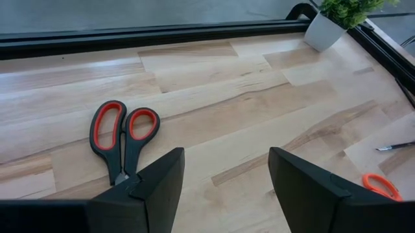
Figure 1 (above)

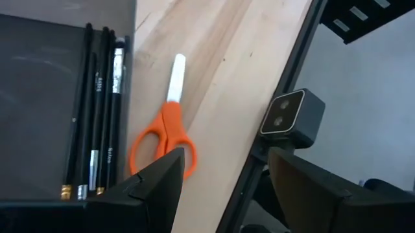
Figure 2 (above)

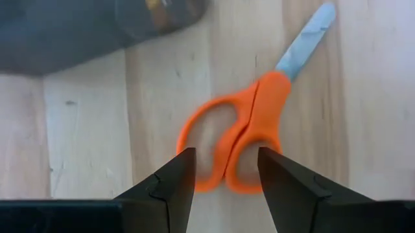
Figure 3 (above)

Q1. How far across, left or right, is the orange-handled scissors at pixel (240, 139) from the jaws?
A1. right: 0.006 meters

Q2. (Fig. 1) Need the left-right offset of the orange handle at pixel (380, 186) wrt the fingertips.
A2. right: 0.243 meters

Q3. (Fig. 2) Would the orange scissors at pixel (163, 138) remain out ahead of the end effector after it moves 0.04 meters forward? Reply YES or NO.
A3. YES

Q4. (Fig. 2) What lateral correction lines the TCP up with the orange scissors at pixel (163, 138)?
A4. left: 0.049 meters

